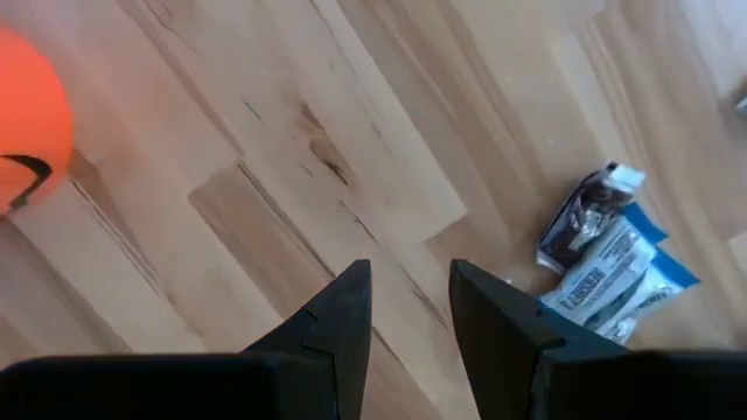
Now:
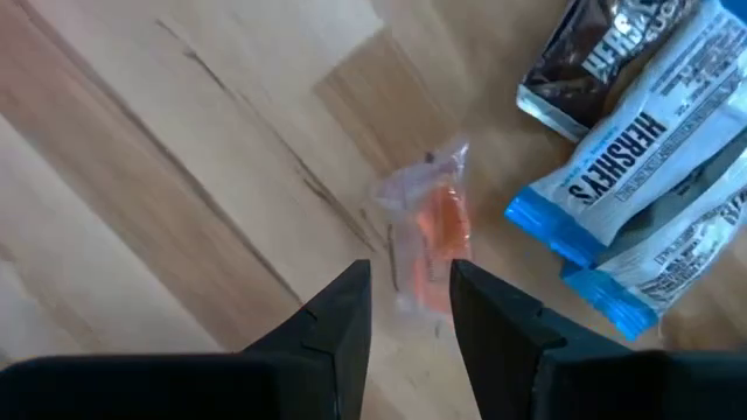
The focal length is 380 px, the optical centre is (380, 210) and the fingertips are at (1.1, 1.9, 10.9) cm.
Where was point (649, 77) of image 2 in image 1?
[597, 250]
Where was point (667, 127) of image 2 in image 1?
[606, 274]
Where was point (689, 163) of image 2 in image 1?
[616, 293]
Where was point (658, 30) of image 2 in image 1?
[600, 231]
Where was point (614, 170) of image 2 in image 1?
[582, 294]
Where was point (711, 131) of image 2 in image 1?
[625, 278]
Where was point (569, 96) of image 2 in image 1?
[560, 255]
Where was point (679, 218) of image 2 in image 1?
[612, 318]
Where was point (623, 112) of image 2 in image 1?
[586, 266]
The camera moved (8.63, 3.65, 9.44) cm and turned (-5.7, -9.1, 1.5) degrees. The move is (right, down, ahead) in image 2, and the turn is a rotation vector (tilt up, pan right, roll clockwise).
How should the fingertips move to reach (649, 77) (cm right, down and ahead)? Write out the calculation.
In image 1: (597, 250)
Lens distortion: small
Corrected for the turn = (597, 250) rotated by (5.7, 9.1, -1.5) degrees = (685, 207)
Parallax in y = 207 - 77 = 130 px
Pixels from centre = 207 - 210 = -3 px
Depth = (focal length × move down - pixels from centre × move ahead) / parallax = (380 × 3.65 - (-3) × 9.44) / 130 = (1387 - (-28.32)) / 130 = 1415.32 / 130 = 10.9 cm
Right of the camera = (x - centre x) × depth / focal length = (649 - 380) × 10.9 / 380 = 7.7 cm
Down from the camera = (y - centre y) × depth / focal length = (77 - 210) × 10.9 / 380 = -3.8 cm
From the fingertips = (right, down, depth) - fingertips = (7.7, -3.8, 10.9) - (1.1, 1.9, 10.9) = (6.6, -5.7, 0.0) cm
Is that point where the fingertips would close? no
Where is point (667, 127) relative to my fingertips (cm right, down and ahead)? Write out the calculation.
In image 1: (606, 274)
Lens distortion: small
Corrected for the turn = (606, 274) rotated by (5.7, 9.1, -1.5) degrees = (695, 233)
Parallax in y = 233 - 127 = 106 px
Pixels from centre = 233 - 210 = 23 px
Depth = (focal length × move down - pixels from centre × move ahead) / parallax = (380 × 3.65 - 23 × 9.44) / 106 = (1387 - 217.12) / 106 = 1169.88 / 106 = 11.0 cm
Right of the camera = (x - centre x) × depth / focal length = (667 - 380) × 11.0 / 380 = 8.3 cm
Down from the camera = (y - centre y) × depth / focal length = (127 - 210) × 11.0 / 380 = -2.4 cm
From the fingertips = (right, down, depth) - fingertips = (8.3, -2.4, 11.0) - (1.1, 1.9, 10.9) = (7.2, -4.3, 0.1) cm
Is that point where the fingertips would close? no
